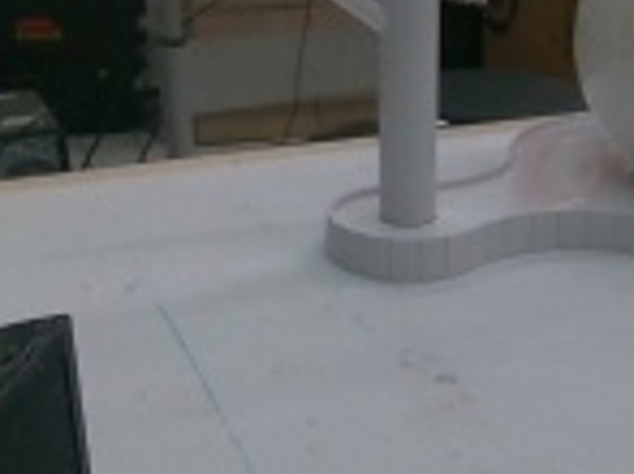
Prompt: So how far away from us is point 269,359 in this picture (m)?
Response: 0.26

Prompt: So how far away from us is point 278,303 in this picture (m)?
Response: 0.30

Prompt: So how far away from us is point 597,463 in this picture (m)?
Response: 0.21

Prompt: So how far away from us is point 467,394 in this picture (m)?
Response: 0.24

